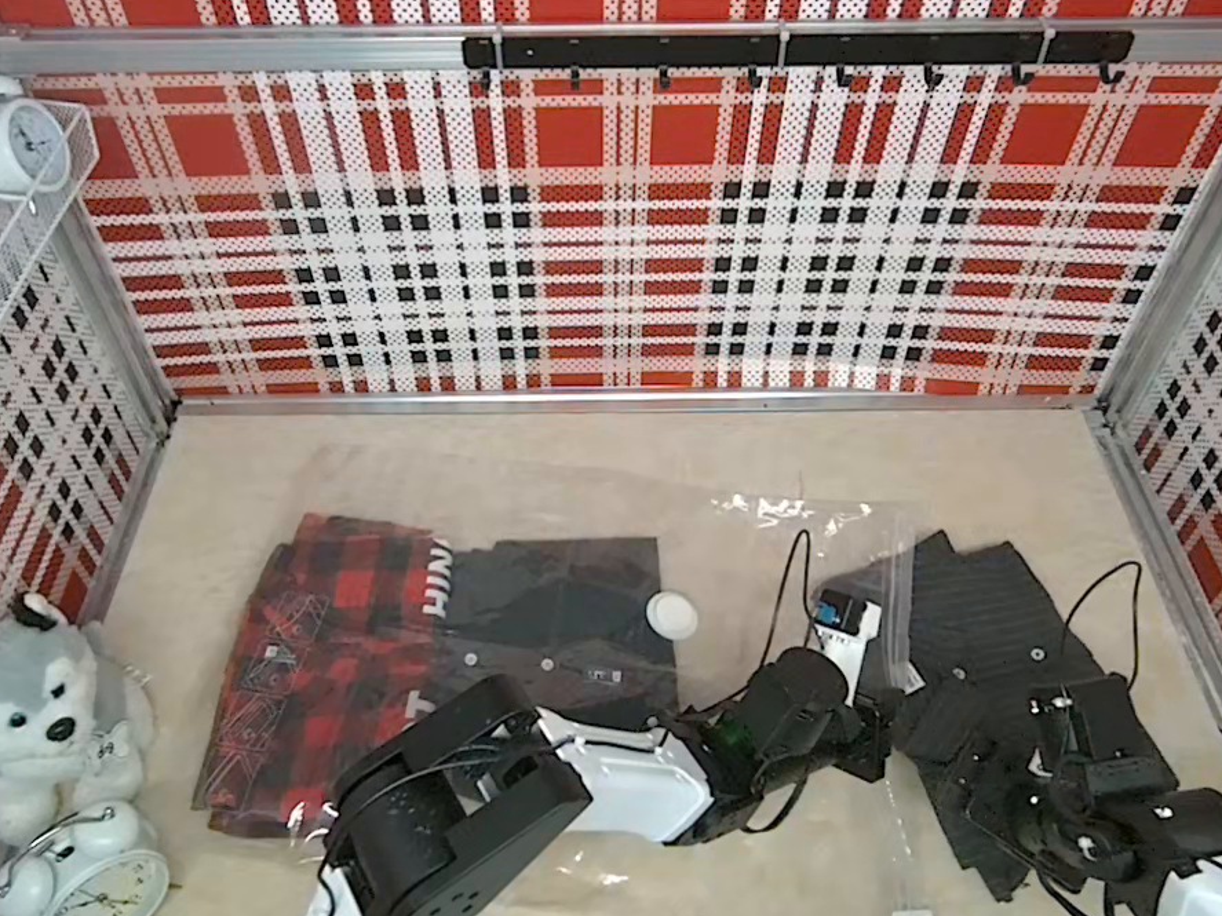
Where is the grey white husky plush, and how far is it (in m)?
(51, 723), 0.784 m
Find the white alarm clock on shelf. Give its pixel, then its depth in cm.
(0, 138), 81.0 cm
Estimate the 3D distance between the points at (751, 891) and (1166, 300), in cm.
80.4
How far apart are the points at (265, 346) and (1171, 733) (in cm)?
106.5
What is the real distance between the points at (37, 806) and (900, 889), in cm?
73.6
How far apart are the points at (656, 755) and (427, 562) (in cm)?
45.2
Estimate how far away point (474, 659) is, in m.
0.977
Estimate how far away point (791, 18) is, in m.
0.919
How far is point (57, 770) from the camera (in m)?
0.845
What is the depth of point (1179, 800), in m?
0.602
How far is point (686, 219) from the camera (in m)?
1.102
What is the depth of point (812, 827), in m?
0.895
